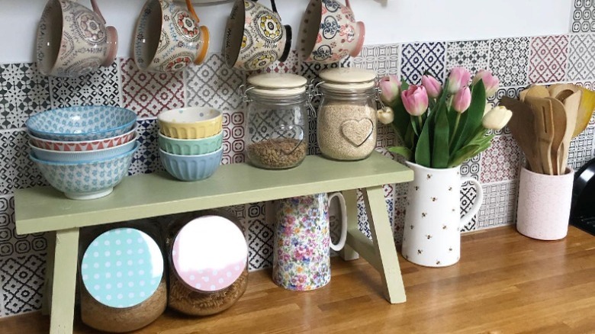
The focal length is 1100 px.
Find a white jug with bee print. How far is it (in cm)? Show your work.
Position in the image: (435, 216)
Endpoints: (427, 266), (444, 168)
Span in pixels = √((444 − 427)² + (266 − 168)²) = 99 px
Physical span ≈ 16.3 cm
Depth = focal length × physical span ÷ span in pixels = 1100 × 16.3 ÷ 99 = 181.1 cm
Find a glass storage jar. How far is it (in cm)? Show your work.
Position in the image: (207, 264)
Endpoints: (200, 315), (213, 210)
Span in pixels = √((213 − 200)² + (315 − 210)²) = 106 px
Physical span ≈ 15.6 cm
Depth = focal length × physical span ÷ span in pixels = 1100 × 15.6 ÷ 106 = 161.9 cm
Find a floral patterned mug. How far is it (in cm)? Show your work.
Position in the image: (305, 242)
Endpoints: (294, 290), (316, 194)
Span in pixels = √((316 − 294)² + (290 − 194)²) = 98 px
Physical span ≈ 15.4 cm
Depth = focal length × physical span ÷ span in pixels = 1100 × 15.4 ÷ 98 = 172.9 cm
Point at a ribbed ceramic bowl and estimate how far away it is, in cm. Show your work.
Position in the image: (82, 123)
Endpoints: (27, 126), (136, 120)
Span in pixels = √((136 − 27)² + (126 − 120)²) = 109 px
Physical span ≈ 16.0 cm
Depth = focal length × physical span ÷ span in pixels = 1100 × 16.0 ÷ 109 = 161.5 cm
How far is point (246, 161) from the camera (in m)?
1.751
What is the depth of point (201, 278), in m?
1.611
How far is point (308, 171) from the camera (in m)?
1.683
